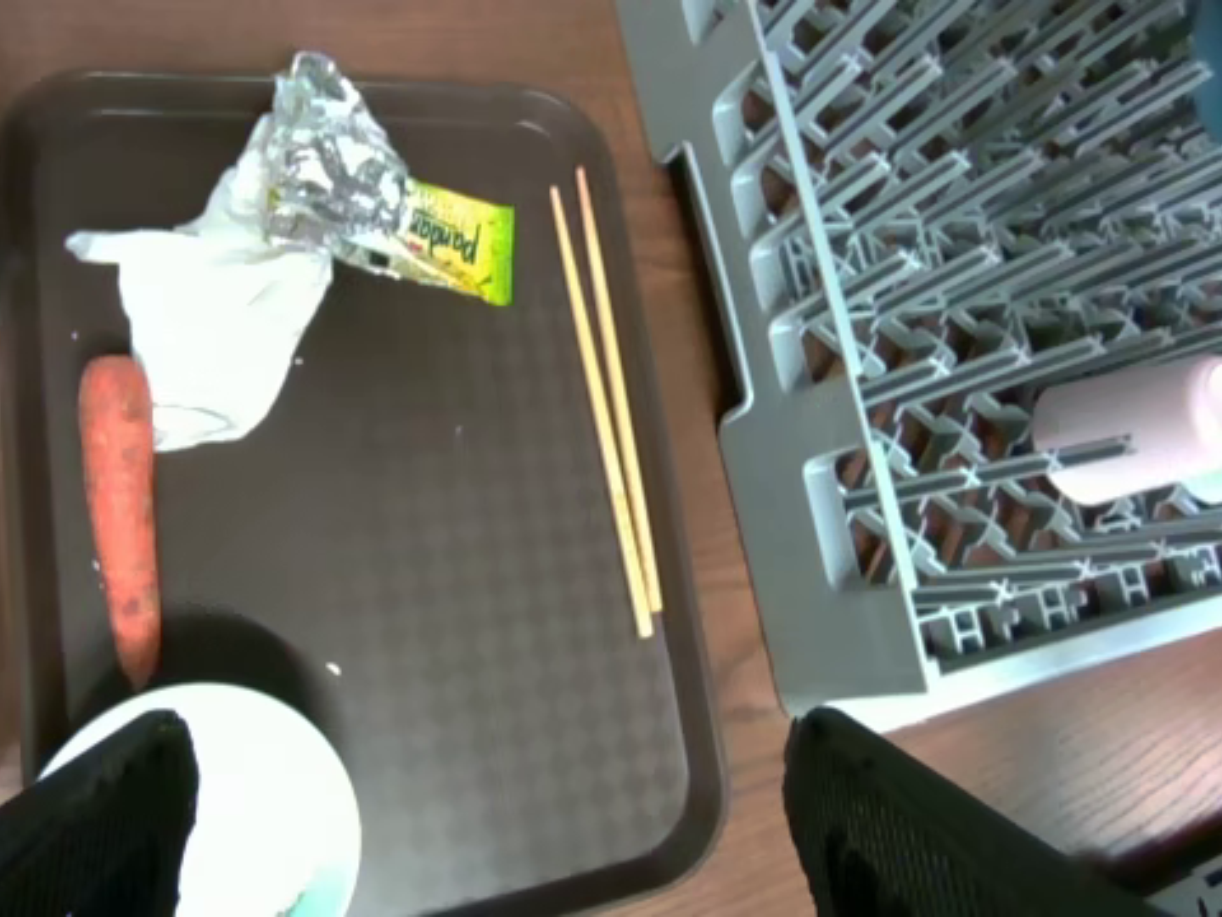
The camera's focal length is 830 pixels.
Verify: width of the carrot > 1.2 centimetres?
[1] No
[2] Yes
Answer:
2
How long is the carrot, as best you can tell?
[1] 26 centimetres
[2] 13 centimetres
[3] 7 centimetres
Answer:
2
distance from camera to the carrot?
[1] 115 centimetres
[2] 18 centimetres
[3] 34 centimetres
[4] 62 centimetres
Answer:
3
